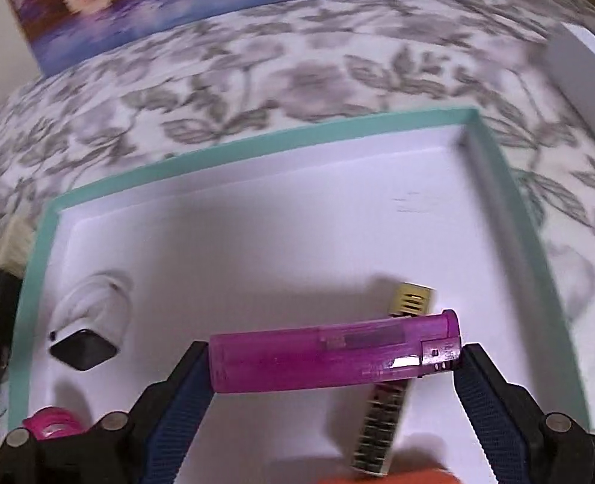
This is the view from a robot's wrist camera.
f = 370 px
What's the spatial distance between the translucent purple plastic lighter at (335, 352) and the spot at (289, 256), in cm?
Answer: They're about 9.0 centimetres apart.
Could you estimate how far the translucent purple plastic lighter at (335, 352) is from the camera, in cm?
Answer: The translucent purple plastic lighter at (335, 352) sits about 10.6 centimetres away.
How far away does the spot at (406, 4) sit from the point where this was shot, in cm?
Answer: 30.1 centimetres, roughly.
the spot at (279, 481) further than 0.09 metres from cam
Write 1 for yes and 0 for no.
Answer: 1
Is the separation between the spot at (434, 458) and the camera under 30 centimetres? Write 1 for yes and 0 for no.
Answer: 1
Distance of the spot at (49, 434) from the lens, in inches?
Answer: Somewhere near 5.3 inches.
